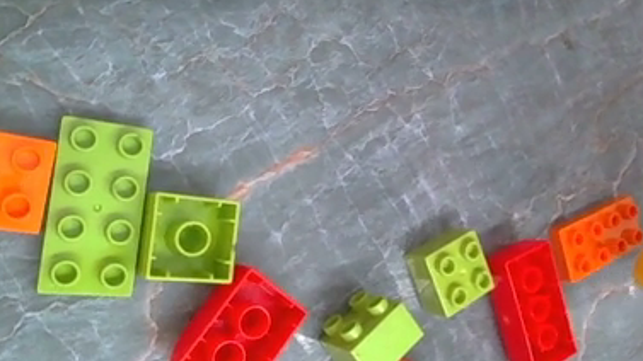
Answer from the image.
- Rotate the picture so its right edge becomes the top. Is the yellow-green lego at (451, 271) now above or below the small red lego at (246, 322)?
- above
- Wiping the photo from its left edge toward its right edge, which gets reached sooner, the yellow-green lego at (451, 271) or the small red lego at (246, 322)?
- the small red lego
